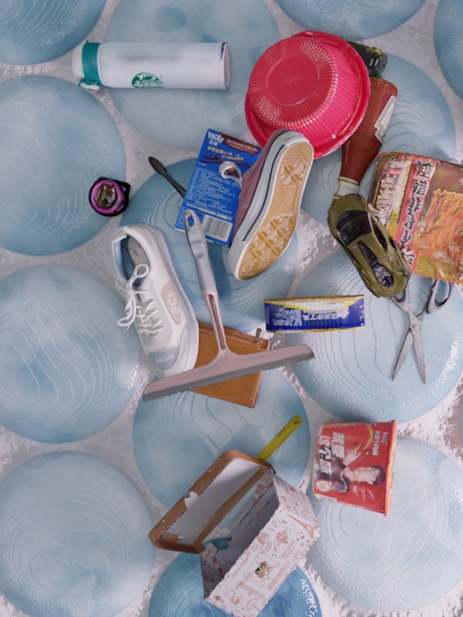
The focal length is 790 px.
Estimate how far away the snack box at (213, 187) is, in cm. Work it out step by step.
Opposite edges: (239, 139), (206, 239)
True size across the view ≈ 15.6 cm
Size in the image = √((239 - 206)² + (239 - 139)²) = 105 px
Distance = focal length × true size / size in the image = 790 × 15.6 / 105 = 117.4 cm
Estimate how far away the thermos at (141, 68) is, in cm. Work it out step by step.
Opposite edges: (71, 65), (229, 66)
True size across the view ≈ 23.0 cm
Size in the image = √((229 - 71)² + (66 - 65)²) = 158 px
Distance = focal length × true size / size in the image = 790 × 23.0 / 158 = 115.0 cm
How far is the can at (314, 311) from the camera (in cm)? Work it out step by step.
Opposite edges: (265, 316), (364, 312)
True size across the view ≈ 14.5 cm
Size in the image = √((364 - 265)² + (316 - 312)²) = 99 px
Distance = focal length × true size / size in the image = 790 × 14.5 / 99 = 115.7 cm
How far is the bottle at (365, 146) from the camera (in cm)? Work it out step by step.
Opposite edges: (385, 80), (333, 200)
True size across the view ≈ 19.0 cm
Size in the image = √((385 - 333)² + (200 - 80)²) = 131 px
Distance = focal length × true size / size in the image = 790 × 19.0 / 131 = 114.6 cm
